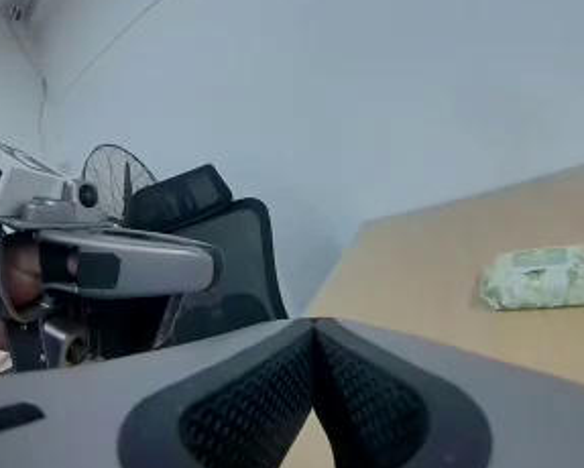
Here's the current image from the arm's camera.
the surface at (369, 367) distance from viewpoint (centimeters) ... 9
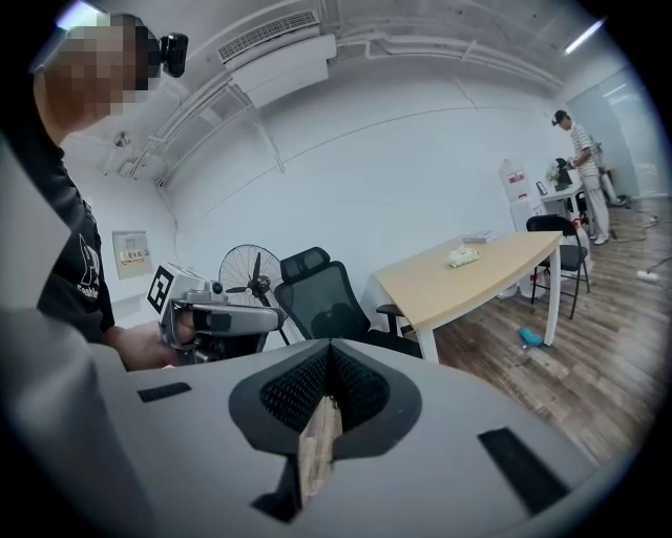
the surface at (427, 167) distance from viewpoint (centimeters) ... 131
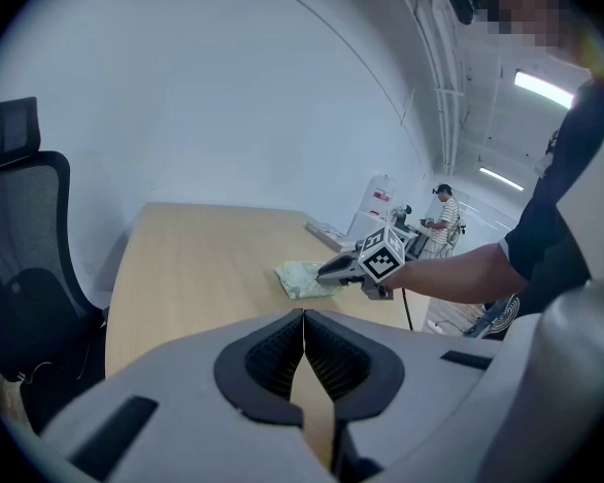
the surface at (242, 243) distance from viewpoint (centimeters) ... 54
